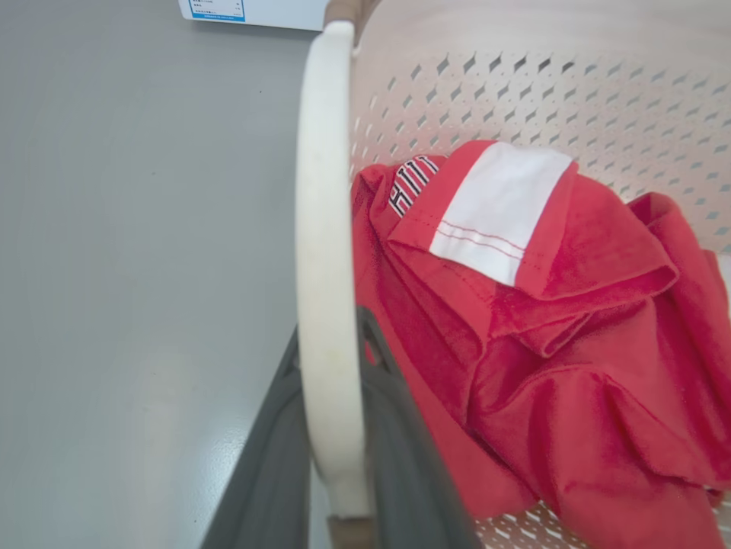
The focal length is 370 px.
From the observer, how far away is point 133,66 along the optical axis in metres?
0.258

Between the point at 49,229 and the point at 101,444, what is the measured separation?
0.461 ft

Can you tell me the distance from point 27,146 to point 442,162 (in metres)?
0.280

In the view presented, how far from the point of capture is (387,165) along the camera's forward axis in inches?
7.51

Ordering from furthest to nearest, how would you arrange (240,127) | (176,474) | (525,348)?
(240,127) > (176,474) > (525,348)

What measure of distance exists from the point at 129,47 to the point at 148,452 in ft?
0.933

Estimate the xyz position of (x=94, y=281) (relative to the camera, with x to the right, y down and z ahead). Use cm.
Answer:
(-17.0, 0.5, 22.2)

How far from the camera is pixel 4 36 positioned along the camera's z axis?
252 millimetres

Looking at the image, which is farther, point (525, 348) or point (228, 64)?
point (228, 64)

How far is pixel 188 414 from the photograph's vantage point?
21.3 centimetres

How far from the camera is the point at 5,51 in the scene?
0.250m

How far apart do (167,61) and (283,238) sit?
166 mm

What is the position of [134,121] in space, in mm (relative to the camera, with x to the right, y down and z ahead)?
(-164, -109, 249)

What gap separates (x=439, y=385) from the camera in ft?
0.531

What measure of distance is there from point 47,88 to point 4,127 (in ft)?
0.135

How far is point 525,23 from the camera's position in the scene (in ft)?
0.489

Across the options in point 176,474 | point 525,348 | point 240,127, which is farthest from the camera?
point 240,127

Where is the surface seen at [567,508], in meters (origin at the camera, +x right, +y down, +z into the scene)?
(0.072, 0.084, 0.137)

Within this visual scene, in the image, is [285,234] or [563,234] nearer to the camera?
[563,234]

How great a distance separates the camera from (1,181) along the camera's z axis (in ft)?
0.749

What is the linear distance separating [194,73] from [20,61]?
0.441 feet

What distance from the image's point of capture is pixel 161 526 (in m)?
0.197
